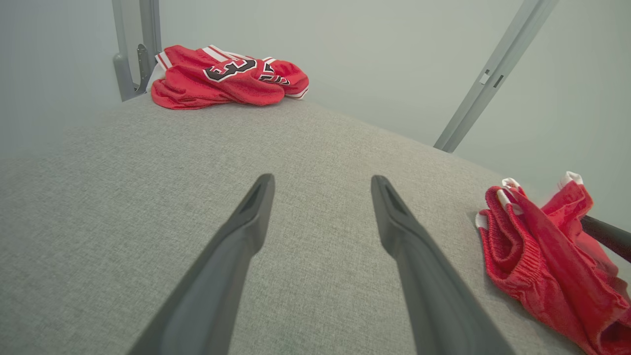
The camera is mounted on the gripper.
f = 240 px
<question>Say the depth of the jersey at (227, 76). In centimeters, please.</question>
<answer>I'd say 34 cm.</answer>
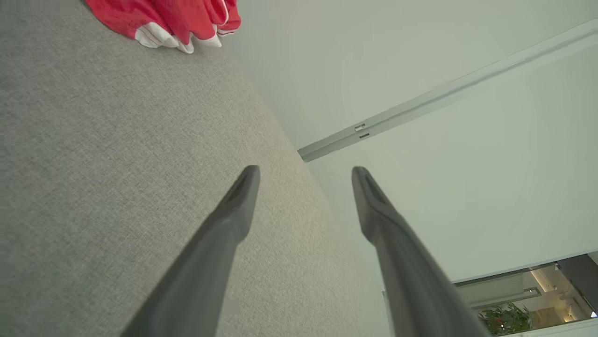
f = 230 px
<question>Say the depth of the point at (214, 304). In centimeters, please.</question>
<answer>I'd say 6 cm.</answer>
